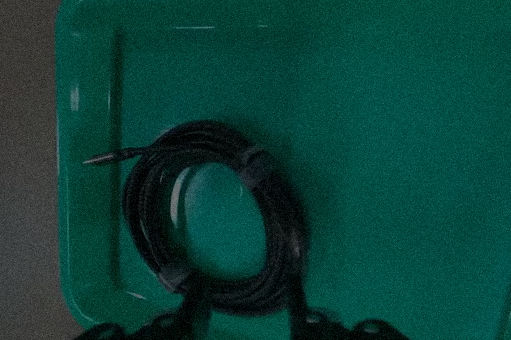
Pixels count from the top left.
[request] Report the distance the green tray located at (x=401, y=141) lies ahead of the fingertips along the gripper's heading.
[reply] about 31 millimetres
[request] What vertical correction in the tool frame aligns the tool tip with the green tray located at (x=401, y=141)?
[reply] 71 millimetres up
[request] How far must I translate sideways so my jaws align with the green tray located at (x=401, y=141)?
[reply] 82 millimetres to the right
